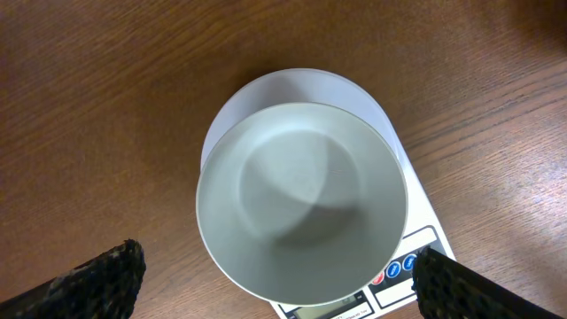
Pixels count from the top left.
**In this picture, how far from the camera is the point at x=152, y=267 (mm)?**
267

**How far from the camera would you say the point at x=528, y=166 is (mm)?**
236

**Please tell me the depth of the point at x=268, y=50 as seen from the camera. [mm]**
233

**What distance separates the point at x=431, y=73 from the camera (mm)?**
229

